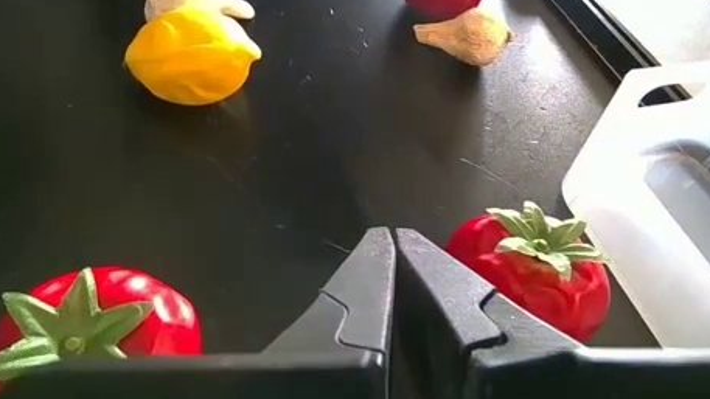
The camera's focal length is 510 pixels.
<question>Looking through the back of a transparency of this image, is the yellow lemon on the left or right of the tomato at pixel <521, 247>?</question>
<answer>right</answer>
<question>Splitting the image with a vertical line between the tomato at pixel <521, 247> and the yellow lemon, is the yellow lemon in the right or left part?</question>
<answer>left</answer>
<question>If a loop walks image rows from top to bottom, which of the tomato at pixel <521, 247> or the yellow lemon does it hit first?</question>
<answer>the yellow lemon</answer>
